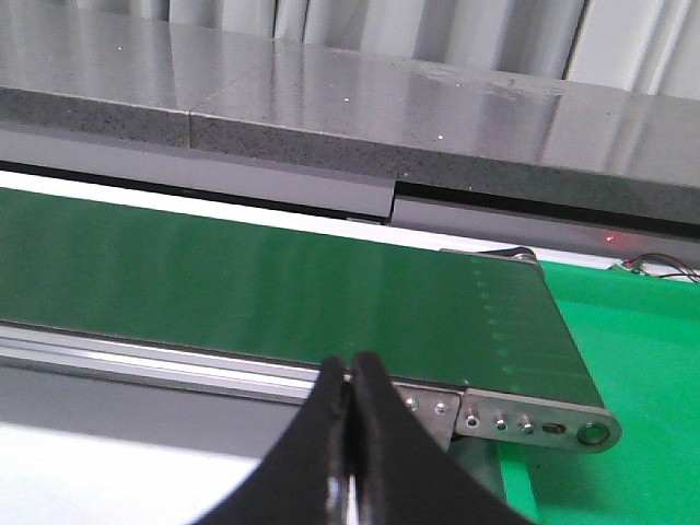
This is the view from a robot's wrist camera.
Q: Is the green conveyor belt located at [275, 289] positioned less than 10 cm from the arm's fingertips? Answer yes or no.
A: no
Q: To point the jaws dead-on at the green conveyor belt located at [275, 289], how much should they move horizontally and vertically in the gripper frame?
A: left 4.9 cm / down 7.0 cm
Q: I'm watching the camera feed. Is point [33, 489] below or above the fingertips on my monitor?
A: below
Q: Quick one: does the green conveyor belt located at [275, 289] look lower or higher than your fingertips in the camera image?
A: higher
